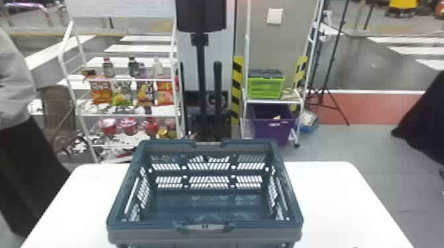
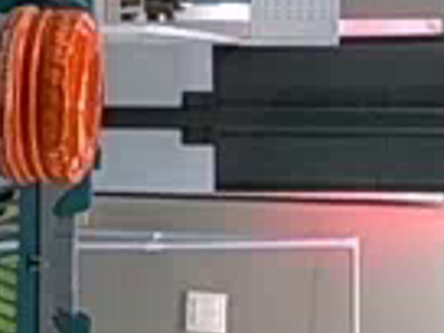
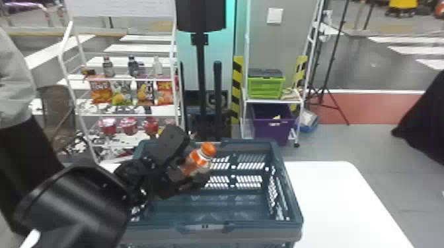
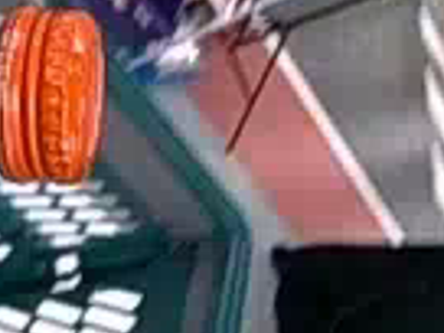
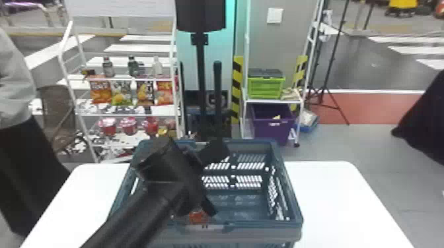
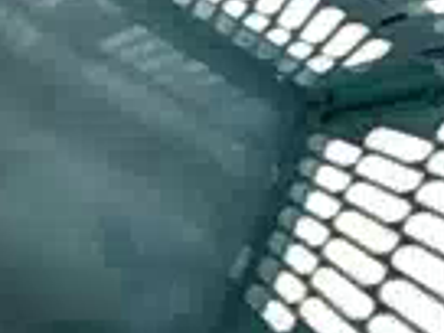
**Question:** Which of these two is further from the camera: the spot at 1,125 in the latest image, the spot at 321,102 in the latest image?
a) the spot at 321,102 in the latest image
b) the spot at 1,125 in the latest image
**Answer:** a)

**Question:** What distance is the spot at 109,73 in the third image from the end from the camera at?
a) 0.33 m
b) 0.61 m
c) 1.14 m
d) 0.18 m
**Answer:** a)

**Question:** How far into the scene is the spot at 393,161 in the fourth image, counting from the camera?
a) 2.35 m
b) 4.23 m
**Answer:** b)

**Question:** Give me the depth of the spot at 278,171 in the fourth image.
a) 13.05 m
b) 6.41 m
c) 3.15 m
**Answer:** c)

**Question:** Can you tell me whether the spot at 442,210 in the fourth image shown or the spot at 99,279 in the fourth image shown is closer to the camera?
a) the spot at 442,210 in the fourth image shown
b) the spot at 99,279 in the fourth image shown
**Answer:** b)

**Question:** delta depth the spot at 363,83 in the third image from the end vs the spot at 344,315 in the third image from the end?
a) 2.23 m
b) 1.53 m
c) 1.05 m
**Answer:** b)

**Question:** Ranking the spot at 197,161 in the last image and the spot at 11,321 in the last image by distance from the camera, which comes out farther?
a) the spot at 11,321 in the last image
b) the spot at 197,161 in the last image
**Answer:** b)

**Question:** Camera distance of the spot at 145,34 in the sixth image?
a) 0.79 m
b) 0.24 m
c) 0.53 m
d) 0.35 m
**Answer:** d)

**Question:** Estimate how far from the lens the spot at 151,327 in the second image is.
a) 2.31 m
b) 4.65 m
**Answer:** a)

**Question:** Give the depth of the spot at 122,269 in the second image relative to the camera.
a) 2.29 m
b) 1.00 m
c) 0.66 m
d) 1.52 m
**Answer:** a)

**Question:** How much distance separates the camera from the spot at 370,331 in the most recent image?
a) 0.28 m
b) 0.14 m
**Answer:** a)

